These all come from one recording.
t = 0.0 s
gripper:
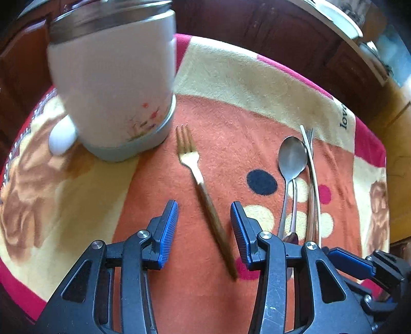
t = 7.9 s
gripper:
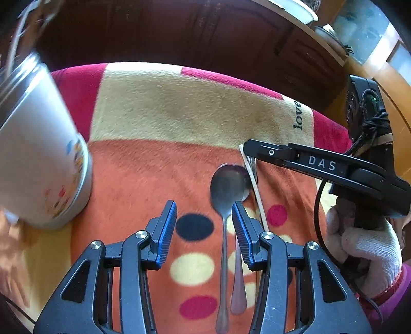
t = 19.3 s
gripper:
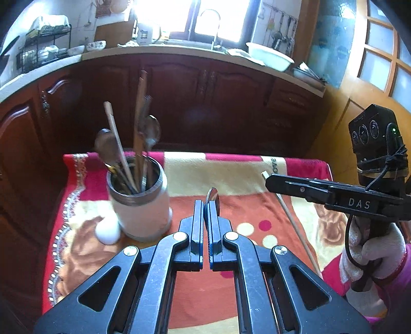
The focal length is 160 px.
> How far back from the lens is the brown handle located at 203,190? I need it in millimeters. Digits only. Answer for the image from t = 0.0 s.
134
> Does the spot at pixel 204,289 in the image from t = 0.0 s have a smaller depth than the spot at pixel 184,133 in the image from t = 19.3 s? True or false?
True
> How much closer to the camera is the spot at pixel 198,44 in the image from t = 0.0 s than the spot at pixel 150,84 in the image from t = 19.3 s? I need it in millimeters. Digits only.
641
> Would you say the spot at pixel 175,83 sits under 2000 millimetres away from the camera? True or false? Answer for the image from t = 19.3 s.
True
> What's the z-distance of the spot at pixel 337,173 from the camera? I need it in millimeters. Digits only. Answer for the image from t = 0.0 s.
182
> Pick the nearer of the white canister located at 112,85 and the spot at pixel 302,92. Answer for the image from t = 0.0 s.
white canister located at 112,85
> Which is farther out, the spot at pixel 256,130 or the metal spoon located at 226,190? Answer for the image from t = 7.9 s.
spot at pixel 256,130
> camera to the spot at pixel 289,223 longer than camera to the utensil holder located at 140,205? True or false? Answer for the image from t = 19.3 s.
True
